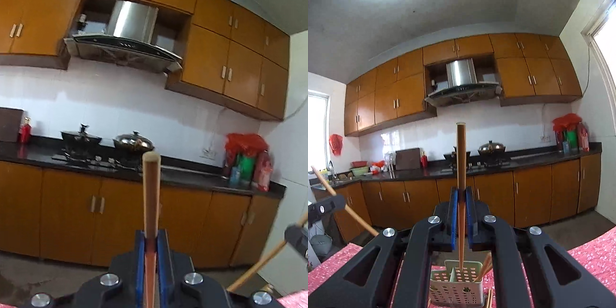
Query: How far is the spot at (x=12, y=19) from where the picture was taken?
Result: Estimated at 1.22 meters.
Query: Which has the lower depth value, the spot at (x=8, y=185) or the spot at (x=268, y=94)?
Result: The spot at (x=8, y=185) is nearer the lens.
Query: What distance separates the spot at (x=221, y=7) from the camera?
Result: Its depth is about 1.61 meters.
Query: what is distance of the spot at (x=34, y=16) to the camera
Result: Depth: 1.27 meters.
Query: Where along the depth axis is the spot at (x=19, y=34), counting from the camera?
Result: 1.26 meters, roughly.
